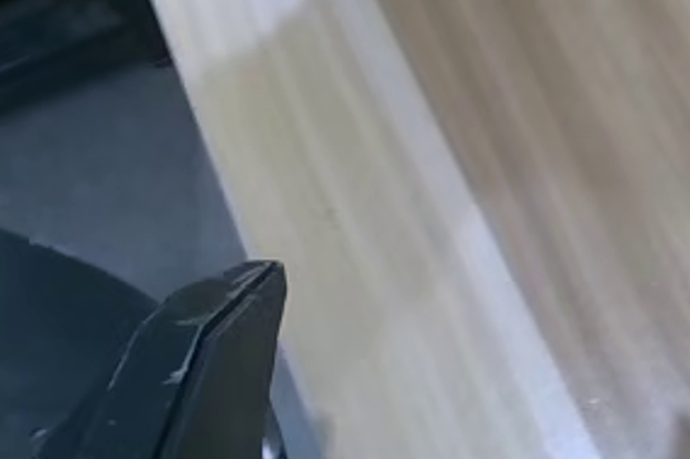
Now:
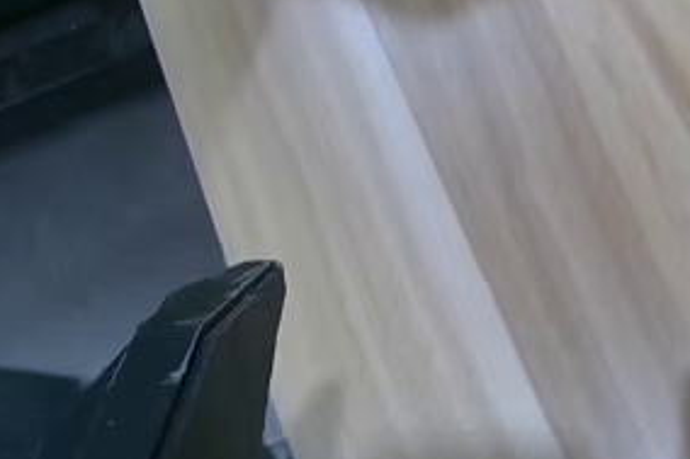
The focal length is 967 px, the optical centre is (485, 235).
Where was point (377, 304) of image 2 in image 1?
[312, 69]
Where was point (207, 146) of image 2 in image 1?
out of view
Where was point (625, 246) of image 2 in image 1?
[533, 19]
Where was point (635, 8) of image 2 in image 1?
out of view
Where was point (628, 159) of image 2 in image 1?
out of view
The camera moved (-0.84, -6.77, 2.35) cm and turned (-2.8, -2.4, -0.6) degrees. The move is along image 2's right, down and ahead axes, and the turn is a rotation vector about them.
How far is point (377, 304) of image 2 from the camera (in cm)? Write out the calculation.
In image 1: (312, 69)
Lens distortion: small
Without the rotation = (312, 69) rotated by (2.8, 2.4, 0.6) degrees = (354, 20)
Disparity in y = 20 - 304 = -284 px
Pixels from centre = 20 - 235 = -215 px
Depth = (focal length × move down - pixels from centre × move ahead) / disparity = (967 × (-6.77) - (-215) × 2.35) / (-284) = (-6546.59 - (-505.25)) / (-284) = -6041.34 / (-284) = 21.3 cm
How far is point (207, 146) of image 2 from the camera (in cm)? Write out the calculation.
In image 1: out of view, so can't triangulate
Depth ≈ 22.9 cm
